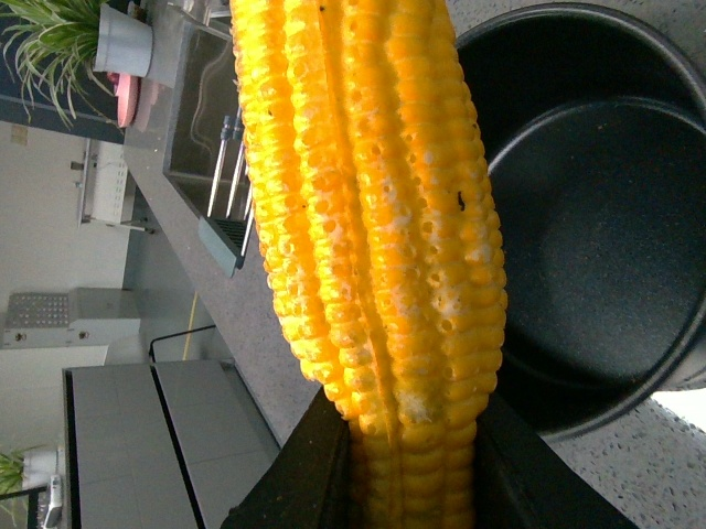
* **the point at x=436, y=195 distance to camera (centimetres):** 7.1
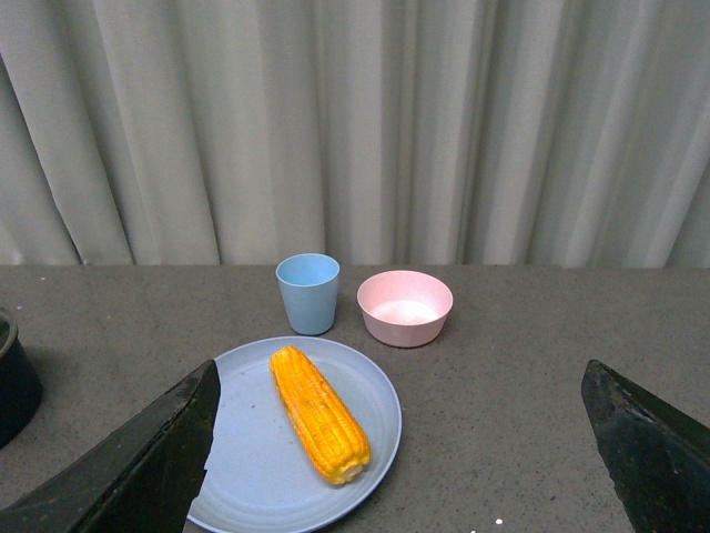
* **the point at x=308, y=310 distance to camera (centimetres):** 53.4
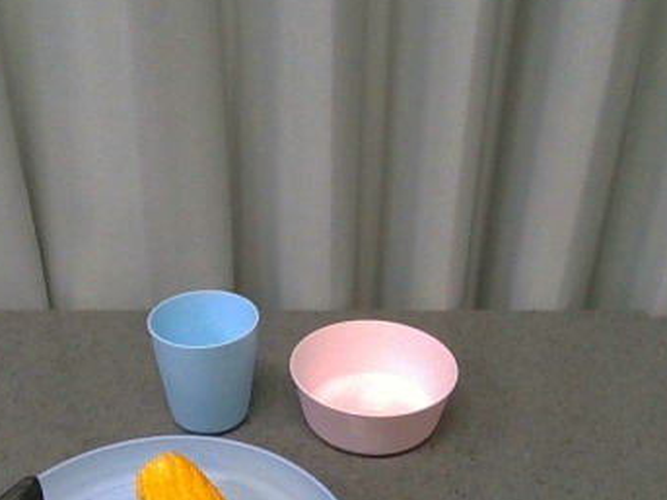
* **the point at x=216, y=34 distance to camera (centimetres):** 62.3
